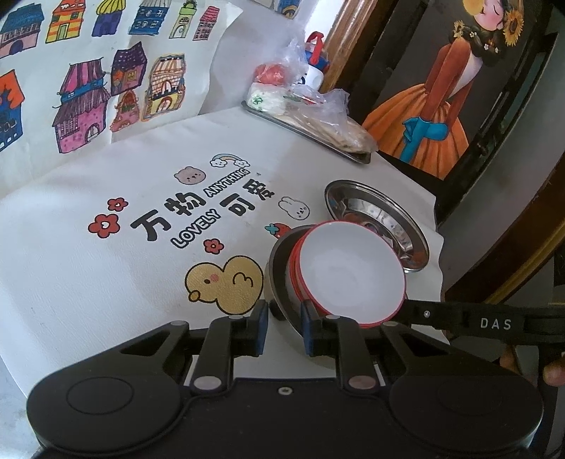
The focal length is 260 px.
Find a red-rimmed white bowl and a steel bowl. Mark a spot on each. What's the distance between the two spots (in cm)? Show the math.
Red-rimmed white bowl: at (350, 273), depth ≈ 18.0 cm
Steel bowl: at (350, 201), depth ≈ 36.2 cm
Gap across the image ≈ 9.2 cm
Depth gap = 36.2 - 18.0 = 18.2 cm
Straight-line distance = √(gap across the image² + depth gap²) = √(9.2² + 18.2²) = 20.4 cm
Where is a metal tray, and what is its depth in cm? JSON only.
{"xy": [363, 158], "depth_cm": 52.8}
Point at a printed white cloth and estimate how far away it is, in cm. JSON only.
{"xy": [161, 227], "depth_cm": 23.0}
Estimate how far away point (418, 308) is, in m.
0.164
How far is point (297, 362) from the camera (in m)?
0.191
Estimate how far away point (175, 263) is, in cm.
21.0
